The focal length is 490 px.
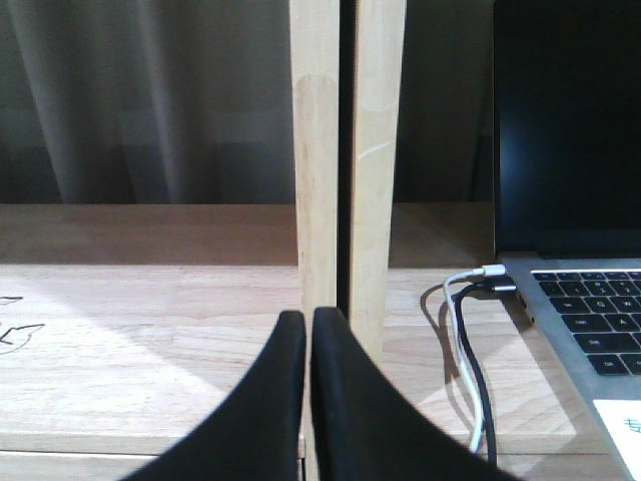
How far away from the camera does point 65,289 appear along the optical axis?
16.17 inches

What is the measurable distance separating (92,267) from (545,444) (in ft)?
1.22

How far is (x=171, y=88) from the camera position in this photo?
578 millimetres

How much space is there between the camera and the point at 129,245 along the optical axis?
0.47 meters

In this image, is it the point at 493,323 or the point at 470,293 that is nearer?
the point at 493,323

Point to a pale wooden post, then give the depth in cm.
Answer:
[374, 151], 20.6 cm

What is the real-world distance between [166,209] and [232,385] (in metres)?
0.28

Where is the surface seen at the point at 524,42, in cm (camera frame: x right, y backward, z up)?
(17.5, -40.7, 14.5)

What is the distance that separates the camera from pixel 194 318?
0.37 metres

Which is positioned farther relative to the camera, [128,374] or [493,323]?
[493,323]

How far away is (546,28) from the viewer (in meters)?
0.40

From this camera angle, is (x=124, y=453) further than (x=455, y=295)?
No

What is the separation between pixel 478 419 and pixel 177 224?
339 millimetres

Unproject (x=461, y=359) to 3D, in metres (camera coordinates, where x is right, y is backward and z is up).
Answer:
(0.097, -0.320, -0.089)

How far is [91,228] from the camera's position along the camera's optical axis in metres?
0.51

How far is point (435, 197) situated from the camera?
627 millimetres

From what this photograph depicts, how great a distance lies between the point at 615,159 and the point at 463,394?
249 mm

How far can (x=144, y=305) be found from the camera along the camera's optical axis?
389 millimetres
